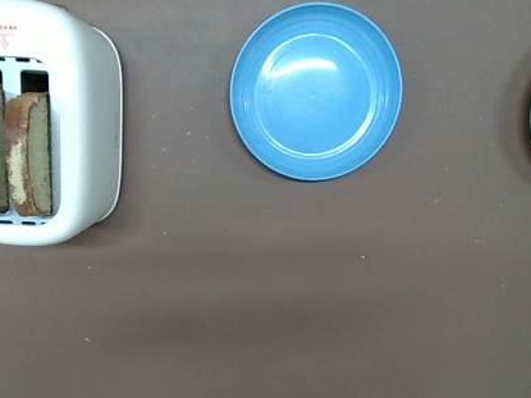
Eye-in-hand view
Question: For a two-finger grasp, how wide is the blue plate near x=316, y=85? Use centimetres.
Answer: 19.9 cm, roughly.

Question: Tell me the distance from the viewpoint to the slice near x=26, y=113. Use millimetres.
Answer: Its depth is about 399 mm.

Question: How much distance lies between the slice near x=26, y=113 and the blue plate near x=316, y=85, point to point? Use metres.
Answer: Around 0.337 m, point to point.

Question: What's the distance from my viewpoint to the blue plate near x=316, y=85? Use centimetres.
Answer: The depth is 58.5 cm.

